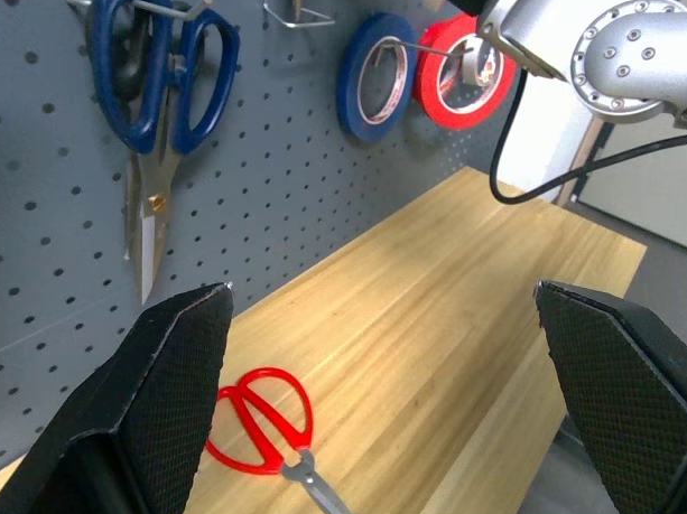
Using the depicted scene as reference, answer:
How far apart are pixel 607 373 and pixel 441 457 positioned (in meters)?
0.29

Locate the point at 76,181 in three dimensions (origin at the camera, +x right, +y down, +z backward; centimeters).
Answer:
(-14.9, -4.2, -24.4)

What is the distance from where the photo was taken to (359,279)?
18.76 inches

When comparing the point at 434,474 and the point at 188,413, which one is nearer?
the point at 188,413

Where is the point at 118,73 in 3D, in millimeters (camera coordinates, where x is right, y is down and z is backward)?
(-112, -92, -217)

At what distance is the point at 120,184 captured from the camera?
0.26 m

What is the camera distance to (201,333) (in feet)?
0.27

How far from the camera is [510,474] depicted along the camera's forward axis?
0.33m

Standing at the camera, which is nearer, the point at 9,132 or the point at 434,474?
the point at 9,132

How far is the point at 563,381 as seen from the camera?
0.302 ft

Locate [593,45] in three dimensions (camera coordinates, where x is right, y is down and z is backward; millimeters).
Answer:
(131, -111, -227)

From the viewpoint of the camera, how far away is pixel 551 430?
1.199 feet

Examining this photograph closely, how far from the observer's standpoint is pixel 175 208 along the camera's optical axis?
0.993 feet

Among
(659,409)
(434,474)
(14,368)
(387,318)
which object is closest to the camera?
(659,409)

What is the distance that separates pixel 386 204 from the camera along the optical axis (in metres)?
0.55

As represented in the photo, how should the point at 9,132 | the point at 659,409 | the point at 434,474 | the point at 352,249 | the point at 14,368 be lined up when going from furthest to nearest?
the point at 352,249
the point at 434,474
the point at 14,368
the point at 9,132
the point at 659,409

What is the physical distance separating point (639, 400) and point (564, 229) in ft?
1.96

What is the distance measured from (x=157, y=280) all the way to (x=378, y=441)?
0.684 feet

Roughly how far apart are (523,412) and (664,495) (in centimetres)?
34.3

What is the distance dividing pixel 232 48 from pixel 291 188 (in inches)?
6.38

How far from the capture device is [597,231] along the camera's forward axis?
610 millimetres

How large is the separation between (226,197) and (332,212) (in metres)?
0.15

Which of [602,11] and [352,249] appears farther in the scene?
[352,249]
